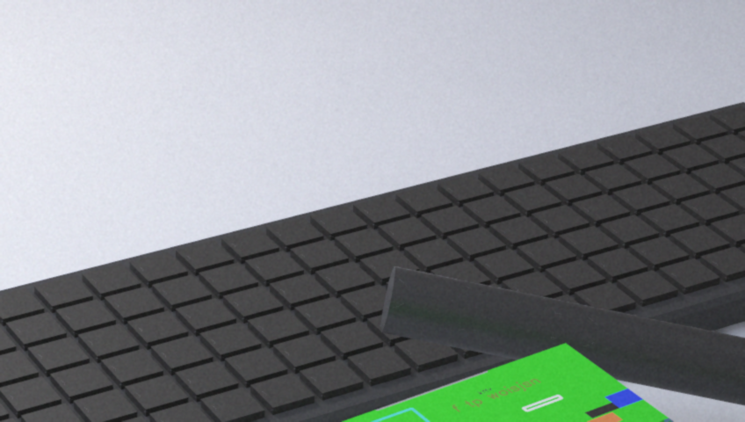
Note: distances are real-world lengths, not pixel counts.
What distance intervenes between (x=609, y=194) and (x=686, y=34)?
0.629 ft

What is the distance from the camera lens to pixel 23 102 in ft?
3.57

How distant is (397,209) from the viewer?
38.45 inches

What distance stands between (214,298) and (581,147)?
7.44 inches

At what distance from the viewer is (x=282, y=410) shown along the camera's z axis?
855 mm

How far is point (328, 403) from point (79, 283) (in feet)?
0.38

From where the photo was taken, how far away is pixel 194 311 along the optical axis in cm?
90.6

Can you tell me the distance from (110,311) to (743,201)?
0.25 m

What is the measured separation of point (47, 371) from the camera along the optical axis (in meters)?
0.87

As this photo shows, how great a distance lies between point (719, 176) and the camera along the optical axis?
1.01m

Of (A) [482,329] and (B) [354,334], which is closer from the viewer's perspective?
(A) [482,329]

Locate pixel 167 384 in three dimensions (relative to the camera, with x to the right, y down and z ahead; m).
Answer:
(-0.070, 0.059, 0.863)

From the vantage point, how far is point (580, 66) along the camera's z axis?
113.4 centimetres

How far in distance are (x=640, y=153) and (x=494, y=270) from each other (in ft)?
0.38

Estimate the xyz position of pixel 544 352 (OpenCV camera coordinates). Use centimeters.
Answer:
(3.9, 3.2, 57.9)

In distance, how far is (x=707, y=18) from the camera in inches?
46.58

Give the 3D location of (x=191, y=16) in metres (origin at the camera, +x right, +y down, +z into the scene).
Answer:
(-0.083, -0.089, 1.170)

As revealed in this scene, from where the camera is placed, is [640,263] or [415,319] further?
[640,263]

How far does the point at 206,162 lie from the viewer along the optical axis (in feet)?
3.42

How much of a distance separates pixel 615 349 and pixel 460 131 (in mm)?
272

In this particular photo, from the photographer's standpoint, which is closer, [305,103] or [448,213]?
[448,213]

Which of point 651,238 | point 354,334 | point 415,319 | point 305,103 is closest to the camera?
point 415,319

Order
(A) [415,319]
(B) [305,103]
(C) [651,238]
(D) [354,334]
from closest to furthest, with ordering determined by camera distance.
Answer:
(A) [415,319]
(D) [354,334]
(C) [651,238]
(B) [305,103]
